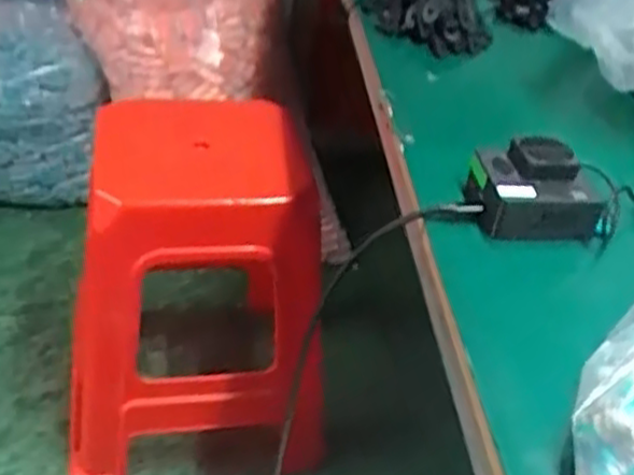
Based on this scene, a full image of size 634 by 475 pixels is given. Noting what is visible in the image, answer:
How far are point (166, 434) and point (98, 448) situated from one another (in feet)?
0.34

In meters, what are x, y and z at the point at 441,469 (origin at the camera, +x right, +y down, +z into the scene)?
(0.190, 0.353, 1.217)

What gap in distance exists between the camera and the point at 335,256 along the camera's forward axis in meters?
1.51

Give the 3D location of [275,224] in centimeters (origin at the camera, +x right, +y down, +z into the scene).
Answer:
(-5.1, -1.6, 98.3)

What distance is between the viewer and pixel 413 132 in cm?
62.1

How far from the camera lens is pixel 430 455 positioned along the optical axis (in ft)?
4.02

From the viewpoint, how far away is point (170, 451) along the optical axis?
1197 millimetres

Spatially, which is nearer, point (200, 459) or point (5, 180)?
point (200, 459)

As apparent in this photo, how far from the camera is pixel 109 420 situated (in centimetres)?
112.5

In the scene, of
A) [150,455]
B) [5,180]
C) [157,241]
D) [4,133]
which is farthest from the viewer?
[5,180]

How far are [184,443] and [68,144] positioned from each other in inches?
24.85

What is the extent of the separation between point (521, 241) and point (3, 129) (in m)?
1.25

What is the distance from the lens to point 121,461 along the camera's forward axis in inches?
45.76

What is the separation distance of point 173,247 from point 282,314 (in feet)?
0.60

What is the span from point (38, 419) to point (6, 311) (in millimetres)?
330

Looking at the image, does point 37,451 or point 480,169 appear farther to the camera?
point 37,451

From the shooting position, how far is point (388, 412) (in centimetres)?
126.0

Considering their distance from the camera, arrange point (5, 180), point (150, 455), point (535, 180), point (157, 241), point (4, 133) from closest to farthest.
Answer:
point (535, 180)
point (157, 241)
point (150, 455)
point (4, 133)
point (5, 180)

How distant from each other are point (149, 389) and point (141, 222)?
0.987ft

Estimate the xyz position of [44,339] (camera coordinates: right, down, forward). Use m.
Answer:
(-0.478, 0.178, 1.415)

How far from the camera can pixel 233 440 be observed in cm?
118.9

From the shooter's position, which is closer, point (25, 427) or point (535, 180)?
point (535, 180)

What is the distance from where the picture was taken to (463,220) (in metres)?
0.54
